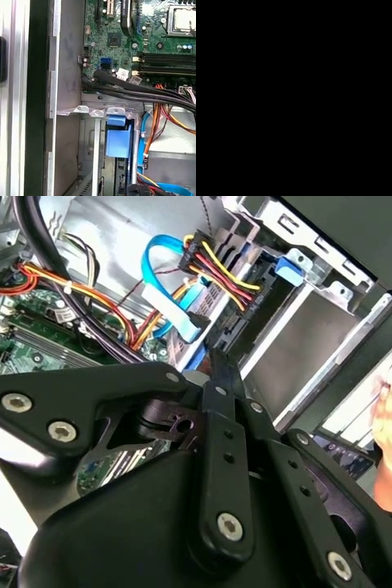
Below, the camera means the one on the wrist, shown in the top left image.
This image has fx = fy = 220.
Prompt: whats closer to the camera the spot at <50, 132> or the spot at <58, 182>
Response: spot at <50, 132>

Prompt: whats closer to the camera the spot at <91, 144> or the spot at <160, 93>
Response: spot at <160, 93>

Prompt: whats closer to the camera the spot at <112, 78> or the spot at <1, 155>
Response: spot at <112, 78>

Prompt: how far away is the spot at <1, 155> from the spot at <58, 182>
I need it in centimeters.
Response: 18.4

